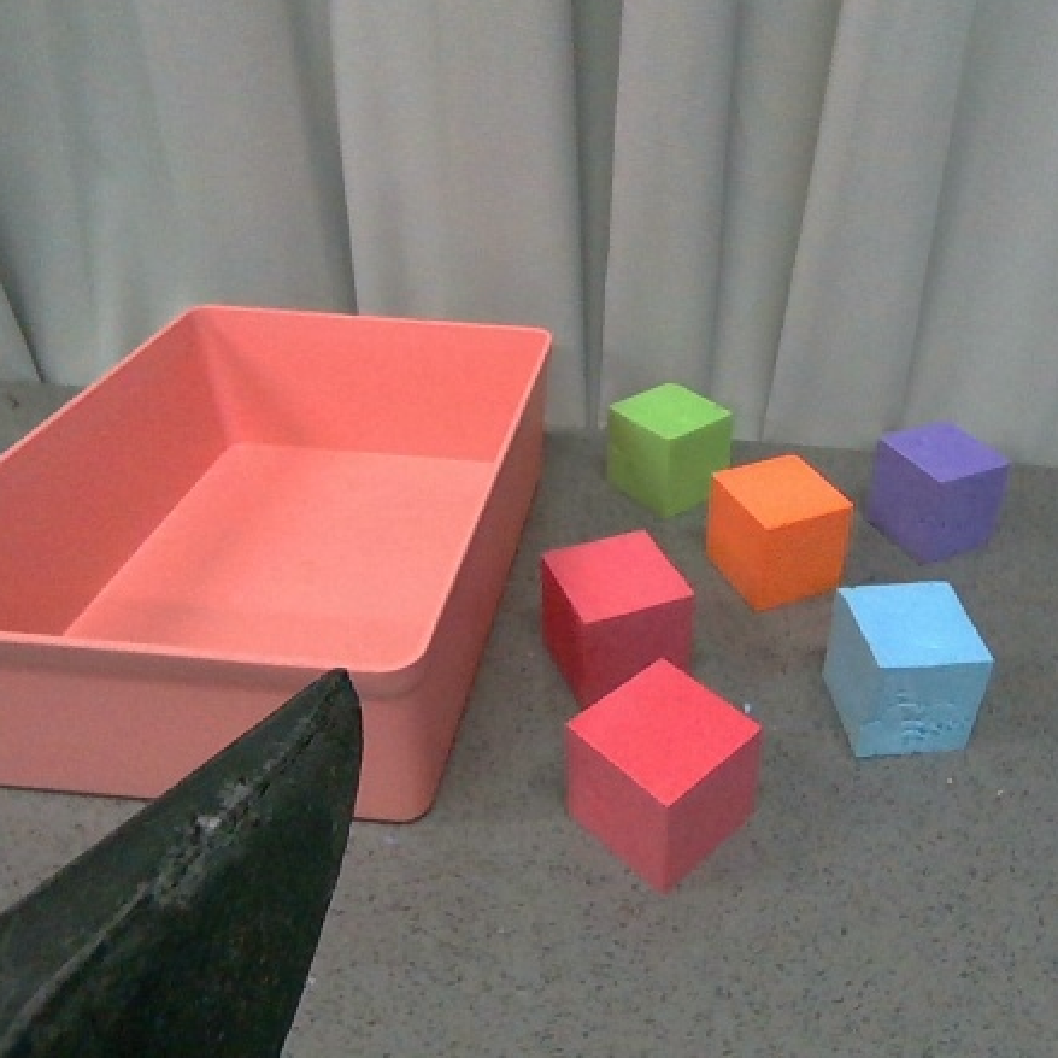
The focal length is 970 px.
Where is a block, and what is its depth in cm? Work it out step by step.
Pixel: (659, 753)
Opposite edges: (592, 706), (734, 830)
Apparent size = √((734 - 592)² + (830 - 706)²) = 189 px
Actual size ≈ 8.3 cm
Depth = focal length × actual size / apparent size = 970 × 8.3 / 189 = 42.6 cm
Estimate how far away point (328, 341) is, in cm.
64.2
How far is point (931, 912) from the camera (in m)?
0.40
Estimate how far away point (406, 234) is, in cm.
67.4
